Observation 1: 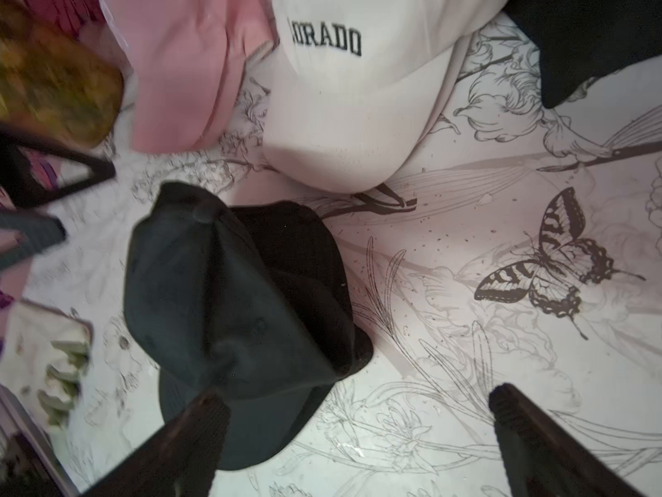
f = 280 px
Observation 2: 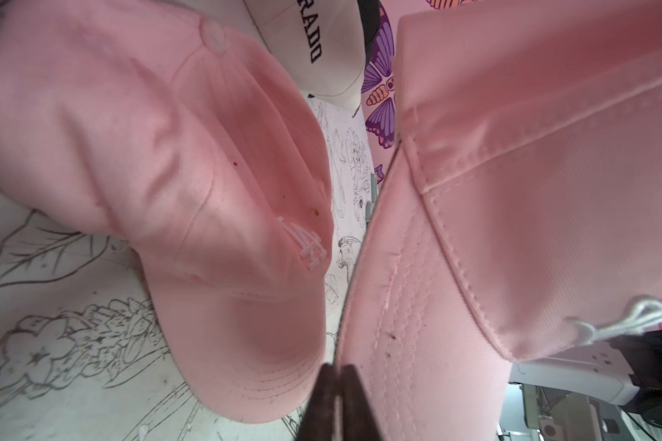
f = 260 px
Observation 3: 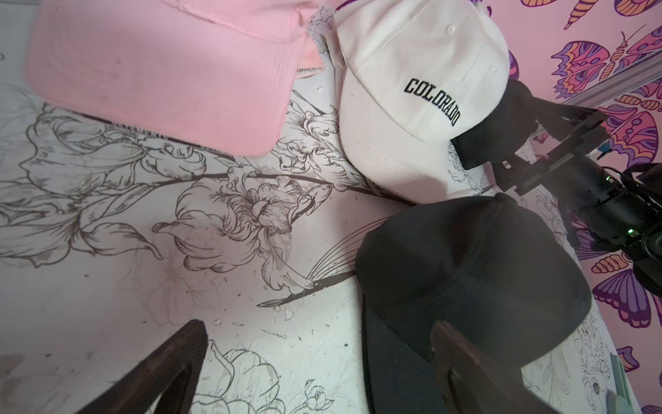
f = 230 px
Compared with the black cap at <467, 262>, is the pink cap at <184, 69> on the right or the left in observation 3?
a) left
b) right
a) left

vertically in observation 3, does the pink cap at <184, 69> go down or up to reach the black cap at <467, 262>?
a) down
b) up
a) down

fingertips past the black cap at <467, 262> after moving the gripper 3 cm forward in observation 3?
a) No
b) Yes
a) No

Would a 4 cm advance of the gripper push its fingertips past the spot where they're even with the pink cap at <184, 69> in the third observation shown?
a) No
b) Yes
a) No

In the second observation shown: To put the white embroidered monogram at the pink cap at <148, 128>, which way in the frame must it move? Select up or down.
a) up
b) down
a) up

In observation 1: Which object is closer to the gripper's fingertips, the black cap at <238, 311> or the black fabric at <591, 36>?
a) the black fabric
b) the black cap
b) the black cap

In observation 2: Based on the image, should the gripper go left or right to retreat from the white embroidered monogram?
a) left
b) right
b) right

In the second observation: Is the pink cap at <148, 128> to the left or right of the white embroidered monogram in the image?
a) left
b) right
a) left

